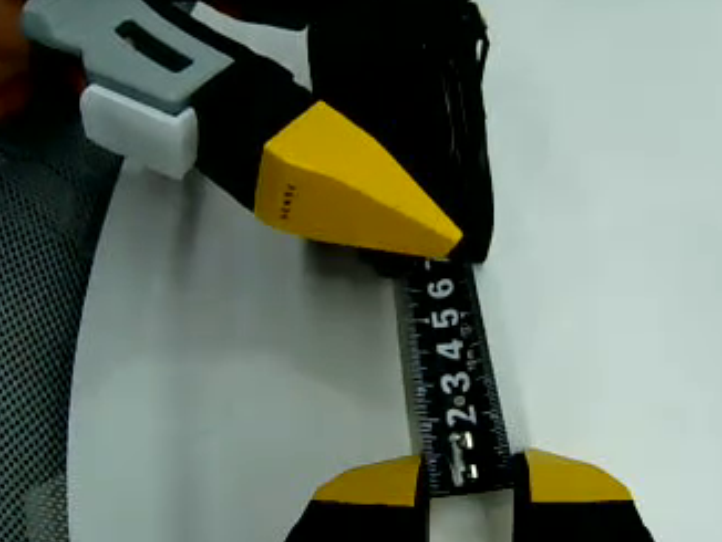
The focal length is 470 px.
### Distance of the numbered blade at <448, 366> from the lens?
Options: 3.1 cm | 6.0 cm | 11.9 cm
11.9 cm

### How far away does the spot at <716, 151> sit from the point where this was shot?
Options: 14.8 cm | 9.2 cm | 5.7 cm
14.8 cm

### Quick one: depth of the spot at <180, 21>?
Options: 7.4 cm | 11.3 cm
11.3 cm

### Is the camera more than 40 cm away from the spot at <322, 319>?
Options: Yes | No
No

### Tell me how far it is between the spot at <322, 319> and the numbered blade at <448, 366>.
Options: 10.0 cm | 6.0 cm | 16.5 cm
6.0 cm

